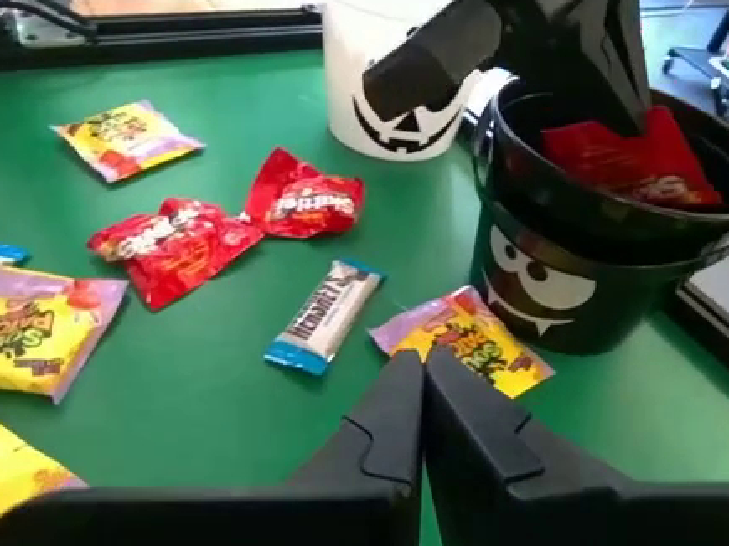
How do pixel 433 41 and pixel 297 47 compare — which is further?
pixel 297 47

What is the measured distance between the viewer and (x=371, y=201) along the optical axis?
405 mm

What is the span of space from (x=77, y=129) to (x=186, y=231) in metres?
0.148

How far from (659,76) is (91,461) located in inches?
146.79

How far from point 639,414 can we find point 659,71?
361.5cm

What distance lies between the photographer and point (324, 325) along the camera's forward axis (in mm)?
302

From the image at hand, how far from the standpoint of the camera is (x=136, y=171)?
1.272ft

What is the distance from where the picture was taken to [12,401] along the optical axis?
0.825 ft

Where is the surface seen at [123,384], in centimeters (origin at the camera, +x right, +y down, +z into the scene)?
(-11.7, 5.4, 26.6)

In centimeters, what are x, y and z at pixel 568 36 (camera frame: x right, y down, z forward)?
(8.2, -9.5, 21.7)

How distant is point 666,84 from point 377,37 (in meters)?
3.359

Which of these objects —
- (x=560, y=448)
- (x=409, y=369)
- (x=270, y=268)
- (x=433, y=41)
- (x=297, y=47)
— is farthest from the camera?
(x=297, y=47)

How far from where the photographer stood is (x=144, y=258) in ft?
1.032

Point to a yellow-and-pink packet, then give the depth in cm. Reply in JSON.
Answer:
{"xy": [466, 335], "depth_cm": 30.4}

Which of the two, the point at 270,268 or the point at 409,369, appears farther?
the point at 270,268

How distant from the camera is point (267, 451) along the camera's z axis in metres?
0.250

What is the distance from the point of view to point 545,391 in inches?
11.70

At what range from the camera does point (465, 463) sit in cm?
7.3
